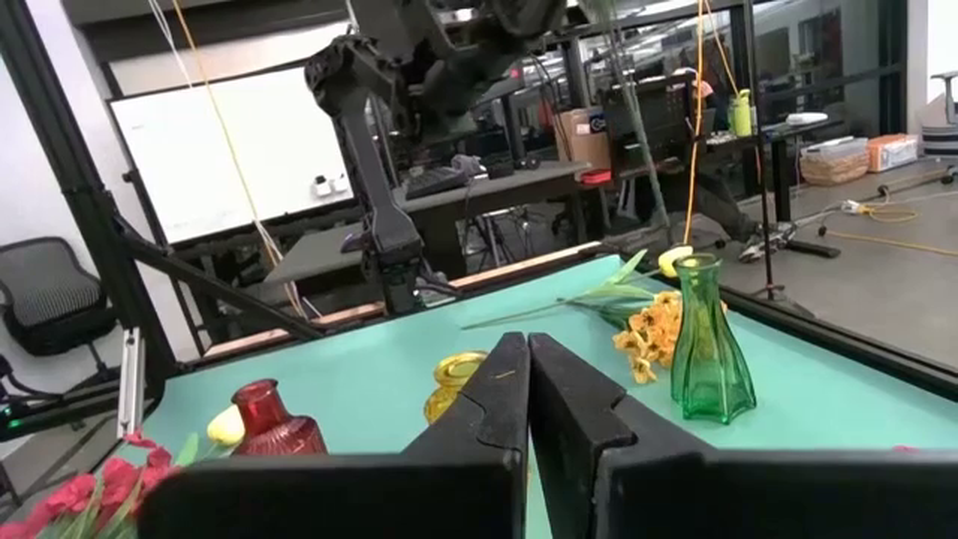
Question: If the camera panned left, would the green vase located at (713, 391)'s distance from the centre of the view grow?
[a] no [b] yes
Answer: [b] yes

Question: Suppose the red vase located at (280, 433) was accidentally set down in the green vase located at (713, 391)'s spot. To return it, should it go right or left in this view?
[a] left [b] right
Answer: [a] left

